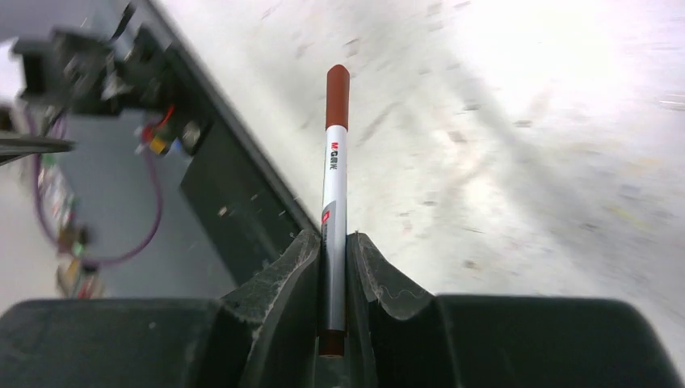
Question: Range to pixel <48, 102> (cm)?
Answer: 35.0 centimetres

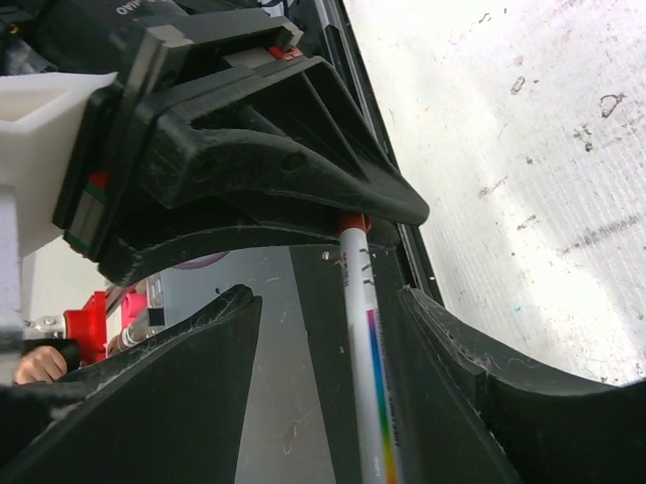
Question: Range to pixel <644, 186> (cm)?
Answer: 22.0 centimetres

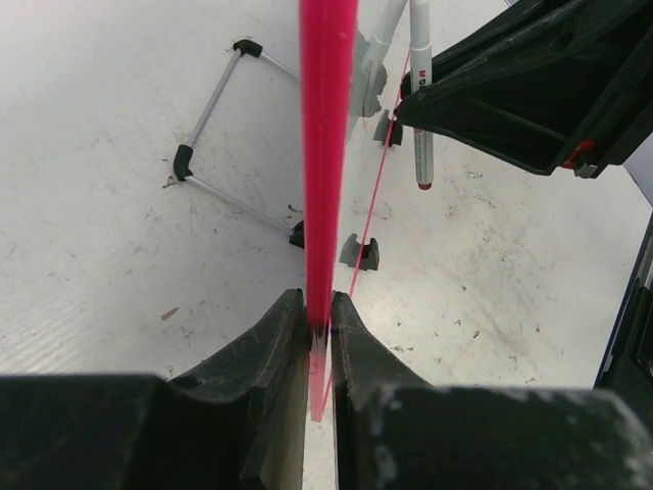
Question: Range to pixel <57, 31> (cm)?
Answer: 30.4 centimetres

